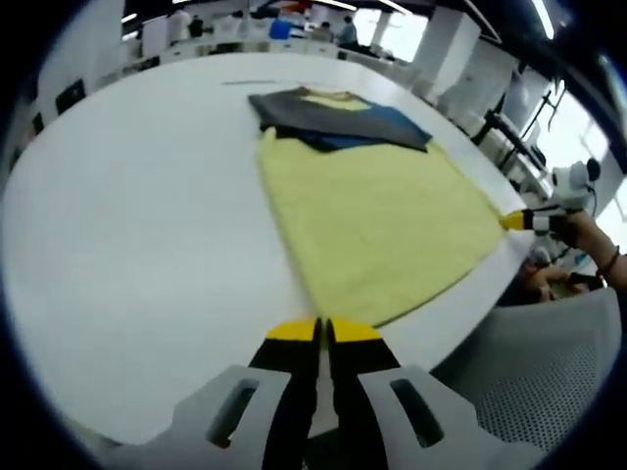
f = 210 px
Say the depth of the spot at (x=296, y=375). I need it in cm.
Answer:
It's roughly 6.3 cm from the lens.
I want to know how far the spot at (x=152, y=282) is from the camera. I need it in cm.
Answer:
Roughly 11.1 cm.
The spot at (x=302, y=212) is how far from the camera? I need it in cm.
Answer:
That's 17.8 cm.
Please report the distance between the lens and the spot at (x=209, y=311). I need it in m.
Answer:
The spot at (x=209, y=311) sits about 0.115 m away.
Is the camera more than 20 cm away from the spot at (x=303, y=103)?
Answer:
yep
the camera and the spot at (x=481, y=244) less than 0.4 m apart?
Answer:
yep
